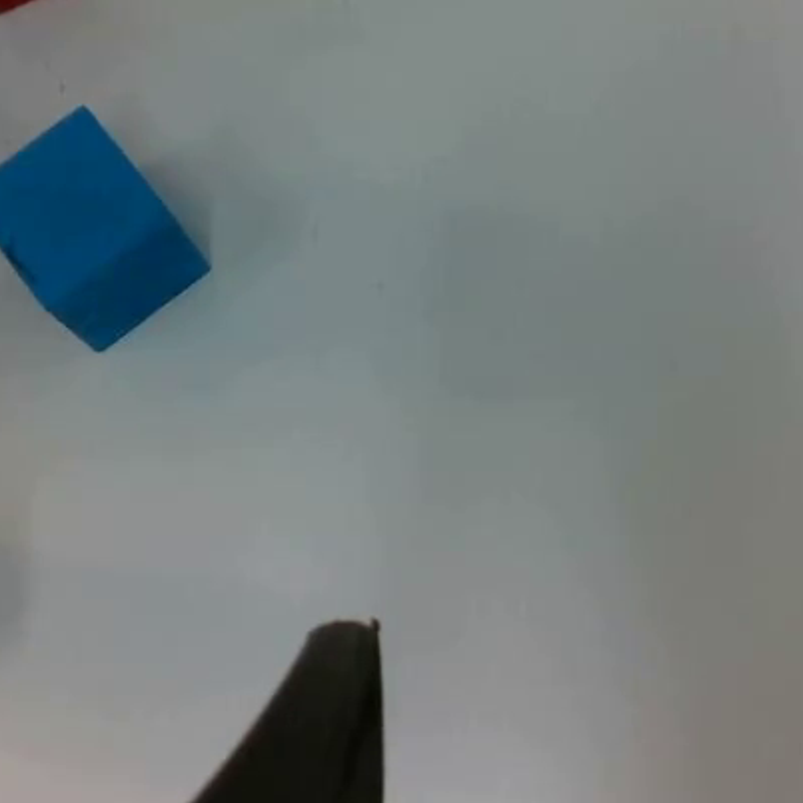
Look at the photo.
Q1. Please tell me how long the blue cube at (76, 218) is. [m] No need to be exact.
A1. roughly 0.07 meters

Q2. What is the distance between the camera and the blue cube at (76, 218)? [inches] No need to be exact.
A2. roughly 15 inches

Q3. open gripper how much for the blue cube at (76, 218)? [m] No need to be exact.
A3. roughly 0.05 meters

